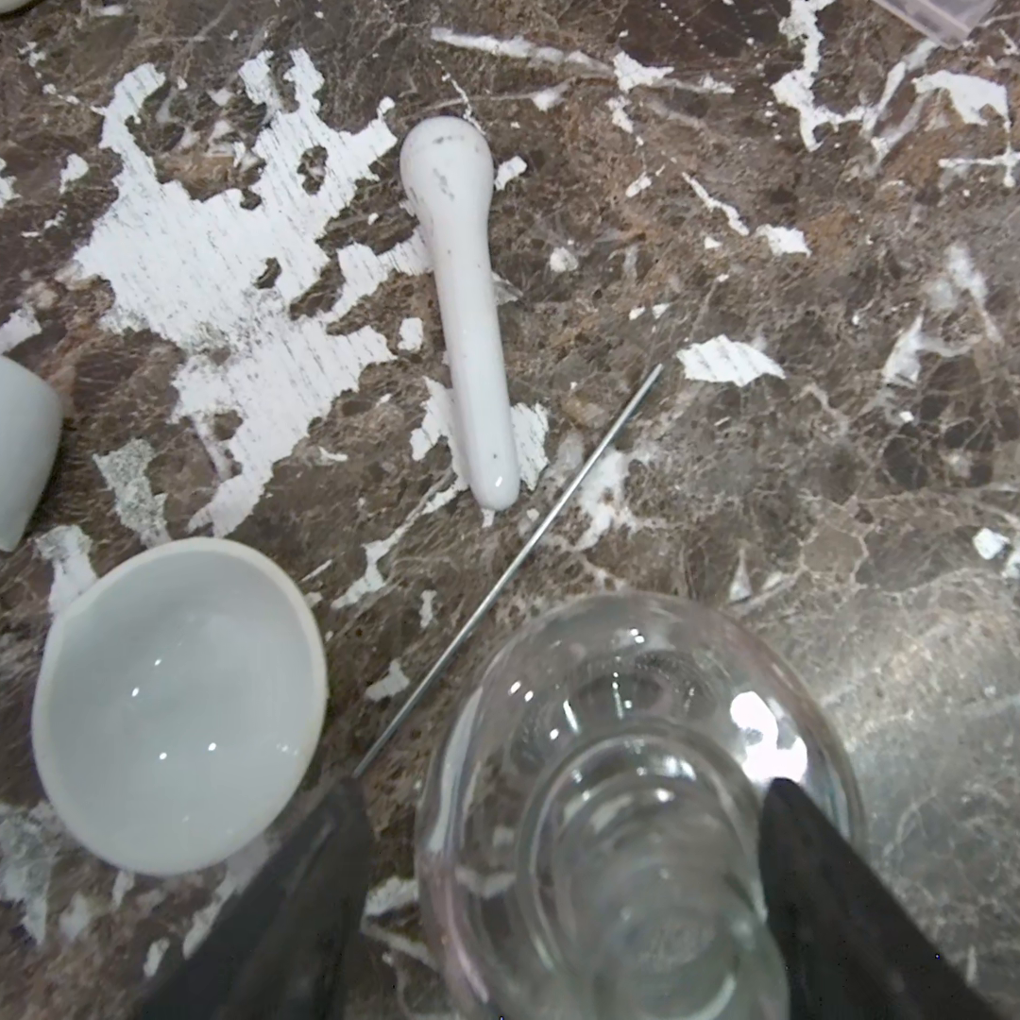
- Laying a cloth over one half of the frame, left or right, which half leaves the white dish at (x=176, y=702) uncovered?
A. left
B. right
- B
- Sweeping your eyes across from the right edge, would the white dish at (x=176, y=702) be seen after or before the midpoint?
A. before
B. after
- B
